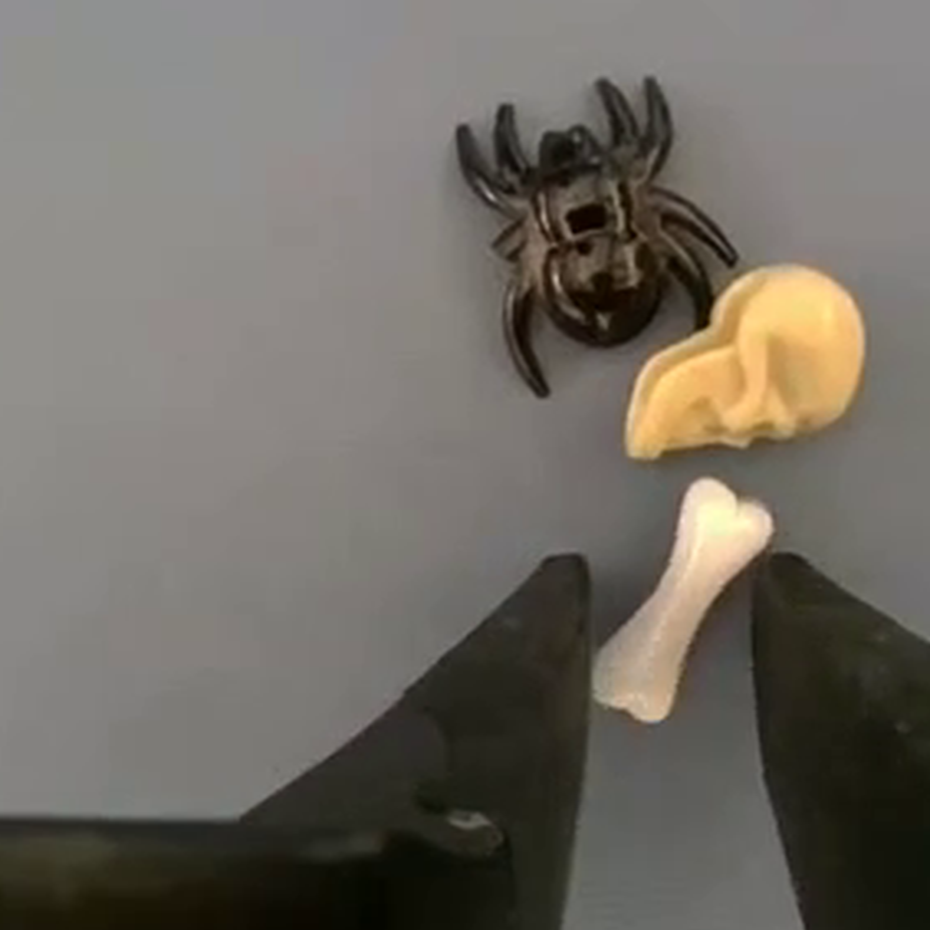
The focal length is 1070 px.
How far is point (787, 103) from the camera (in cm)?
10.9
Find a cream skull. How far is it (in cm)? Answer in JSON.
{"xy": [757, 369], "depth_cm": 9.7}
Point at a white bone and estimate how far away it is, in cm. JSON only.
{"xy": [678, 606], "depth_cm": 10.5}
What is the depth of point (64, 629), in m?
0.113
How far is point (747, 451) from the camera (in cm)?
10.9
